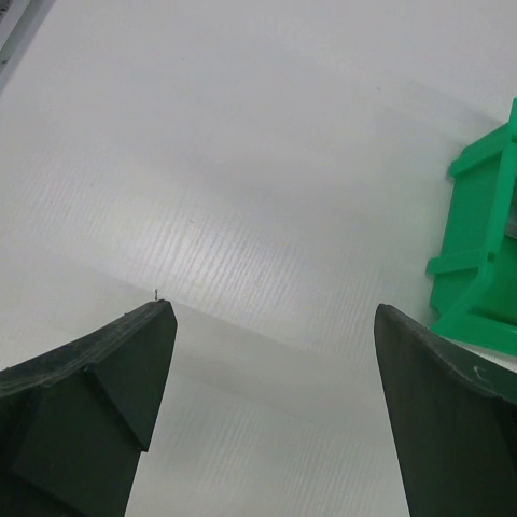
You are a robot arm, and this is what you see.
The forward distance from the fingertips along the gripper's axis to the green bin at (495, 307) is 4.6 in.
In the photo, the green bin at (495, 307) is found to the right of the gripper.
